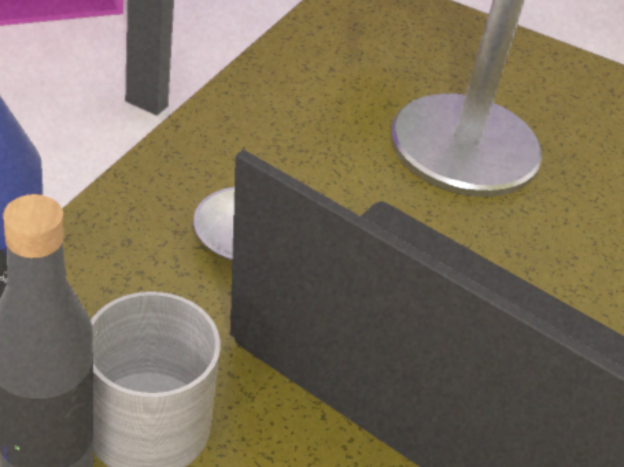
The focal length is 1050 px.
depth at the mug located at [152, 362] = 0.75 m
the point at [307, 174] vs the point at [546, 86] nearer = The point at [307, 174]
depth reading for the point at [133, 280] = 0.83 m
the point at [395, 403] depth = 0.70 m
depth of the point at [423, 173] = 0.96 m
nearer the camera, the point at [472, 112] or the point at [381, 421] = The point at [381, 421]
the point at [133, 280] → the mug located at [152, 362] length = 0.10 m
